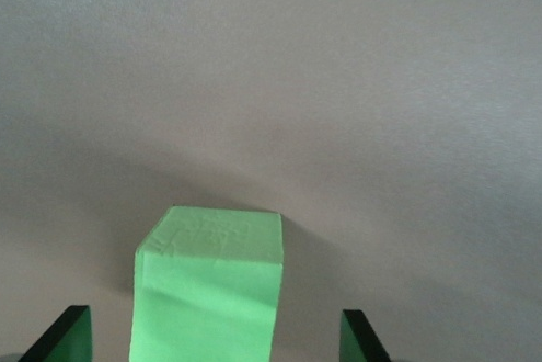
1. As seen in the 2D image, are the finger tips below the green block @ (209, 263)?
Yes.
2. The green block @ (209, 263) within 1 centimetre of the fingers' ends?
No.
